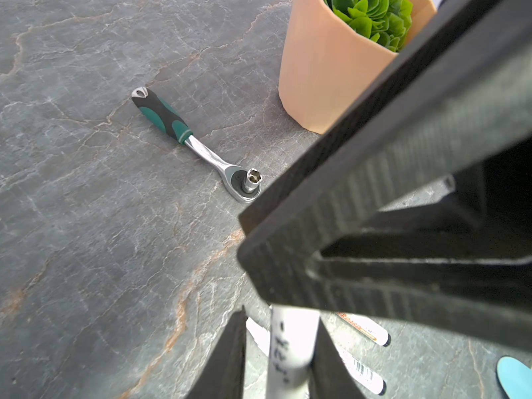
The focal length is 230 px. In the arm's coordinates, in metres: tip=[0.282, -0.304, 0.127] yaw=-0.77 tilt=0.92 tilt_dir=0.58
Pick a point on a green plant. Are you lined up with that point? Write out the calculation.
Green plant: at (379, 20)
Where the gripper would land, going straight down: (233, 312)
Offset right in the image ≈ 0.095 m
Offset up in the image ≈ 0.214 m
Image right, in the arm's axes = (cos(yaw), sin(yaw)) = (cos(-0.77), sin(-0.77)) = (0.718, -0.696)
Image up, in the arm's axes = (-sin(yaw), cos(yaw)) = (0.696, 0.718)
Move = offset right * image right + offset up * image up = 0.095 * (0.718, -0.696) + 0.214 * (0.696, 0.718) = (0.217, 0.088) m
Target = tip + move = (0.282, -0.304) + (0.217, 0.088) = (0.499, -0.216) m
Distance to move = sqrt(0.217^2 + 0.088^2) = 0.234 m
Lined up (within 0.02 m)? 0.234 >= 0.02, so no
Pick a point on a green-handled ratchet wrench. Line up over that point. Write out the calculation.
Green-handled ratchet wrench: at (242, 182)
Where the gripper would land, going straight down: (233, 312)
Offset right in the image ≈ 0.000 m
Offset up in the image ≈ 0.107 m
Image right, in the arm's axes = (cos(yaw), sin(yaw)) = (cos(-0.77), sin(-0.77)) = (0.718, -0.696)
Image up, in the arm's axes = (-sin(yaw), cos(yaw)) = (0.696, 0.718)
Move = offset right * image right + offset up * image up = 0.000 * (0.718, -0.696) + 0.107 * (0.696, 0.718) = (0.074, 0.077) m
Target = tip + move = (0.282, -0.304) + (0.074, 0.077) = (0.356, -0.227) m
Distance to move = sqrt(0.074^2 + 0.077^2) = 0.107 m
Lined up already (within 0.02 m)? 0.107 >= 0.02, so no
